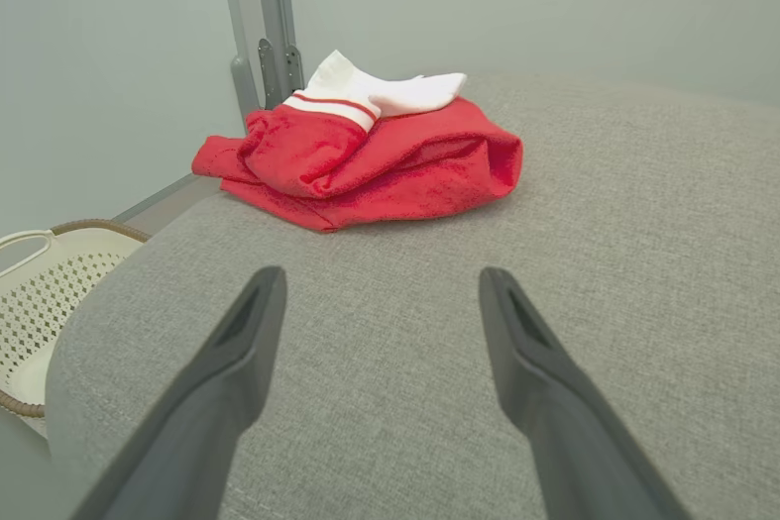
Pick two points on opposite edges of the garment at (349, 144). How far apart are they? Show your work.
Actual size ≈ 16.3 cm
Endpoints: (245, 126), (519, 175)
Size in the image = √((519 - 245)² + (175 - 126)²) = 278 px
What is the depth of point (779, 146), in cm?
31.0
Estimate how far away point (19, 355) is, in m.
0.551
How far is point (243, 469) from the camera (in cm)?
18.2
